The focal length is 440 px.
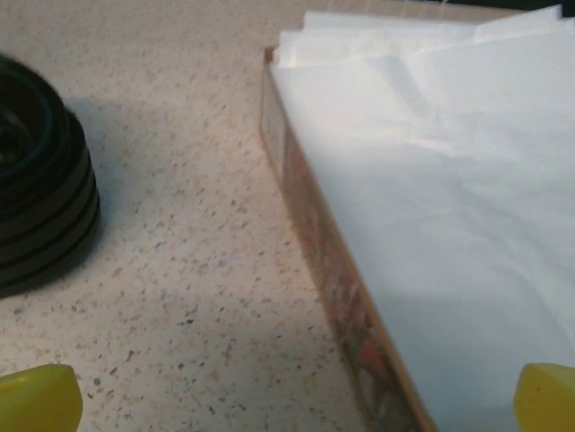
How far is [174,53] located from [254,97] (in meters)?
0.079

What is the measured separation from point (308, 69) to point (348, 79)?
0.90 inches

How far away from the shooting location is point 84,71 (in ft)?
1.016

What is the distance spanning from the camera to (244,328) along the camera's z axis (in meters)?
0.196

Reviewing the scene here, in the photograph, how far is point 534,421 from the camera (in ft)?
0.281

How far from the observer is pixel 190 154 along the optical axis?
0.265 meters

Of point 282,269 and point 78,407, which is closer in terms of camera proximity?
point 78,407

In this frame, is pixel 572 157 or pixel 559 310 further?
pixel 572 157

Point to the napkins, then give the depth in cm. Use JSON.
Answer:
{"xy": [470, 230], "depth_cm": 20.4}

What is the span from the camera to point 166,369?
182mm

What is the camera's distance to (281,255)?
0.734ft

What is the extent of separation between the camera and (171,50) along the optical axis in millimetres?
337

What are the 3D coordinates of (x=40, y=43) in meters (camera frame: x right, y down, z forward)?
(-0.184, -0.128, 0.328)

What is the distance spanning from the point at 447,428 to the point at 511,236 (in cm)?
10.0

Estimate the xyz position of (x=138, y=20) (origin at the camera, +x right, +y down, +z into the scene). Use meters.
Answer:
(-0.121, -0.159, 0.361)

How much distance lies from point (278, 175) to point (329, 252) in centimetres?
8.3

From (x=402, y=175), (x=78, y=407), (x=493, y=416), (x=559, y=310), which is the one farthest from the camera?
(x=402, y=175)

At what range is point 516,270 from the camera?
0.191 meters
